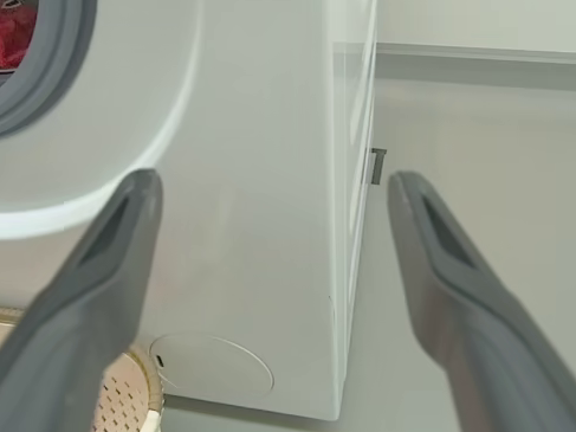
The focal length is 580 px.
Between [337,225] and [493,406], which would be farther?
[337,225]

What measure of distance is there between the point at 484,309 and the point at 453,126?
31.90 inches

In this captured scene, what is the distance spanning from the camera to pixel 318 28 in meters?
0.257

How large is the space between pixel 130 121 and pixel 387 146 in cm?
54.0

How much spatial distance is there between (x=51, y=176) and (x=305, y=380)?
0.798ft

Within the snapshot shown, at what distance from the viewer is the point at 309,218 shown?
0.344 m

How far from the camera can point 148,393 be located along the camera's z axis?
0.408 meters

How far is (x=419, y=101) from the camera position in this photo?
89.4 centimetres

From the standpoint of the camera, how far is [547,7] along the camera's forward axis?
81.4 cm

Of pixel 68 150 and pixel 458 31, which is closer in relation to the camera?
pixel 68 150

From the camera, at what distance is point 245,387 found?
0.489m

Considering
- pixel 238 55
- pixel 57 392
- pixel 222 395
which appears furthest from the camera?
pixel 222 395

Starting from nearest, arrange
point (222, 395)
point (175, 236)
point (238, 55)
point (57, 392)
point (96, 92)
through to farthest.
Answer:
point (57, 392) < point (238, 55) < point (96, 92) < point (175, 236) < point (222, 395)

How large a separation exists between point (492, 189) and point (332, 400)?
1.273 ft

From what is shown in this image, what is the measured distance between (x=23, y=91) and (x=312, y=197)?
0.592 ft

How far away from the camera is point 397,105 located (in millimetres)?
887

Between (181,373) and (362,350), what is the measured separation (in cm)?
18.3

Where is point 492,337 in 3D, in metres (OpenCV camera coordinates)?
(0.024, 0.014, 0.075)

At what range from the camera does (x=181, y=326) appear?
0.443m

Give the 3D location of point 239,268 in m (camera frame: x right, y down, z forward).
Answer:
(-0.033, 0.033, 0.386)

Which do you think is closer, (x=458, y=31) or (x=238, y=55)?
(x=238, y=55)

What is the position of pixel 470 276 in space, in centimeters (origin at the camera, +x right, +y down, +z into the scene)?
(2.5, 0.8, 8.3)

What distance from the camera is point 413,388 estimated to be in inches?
22.03
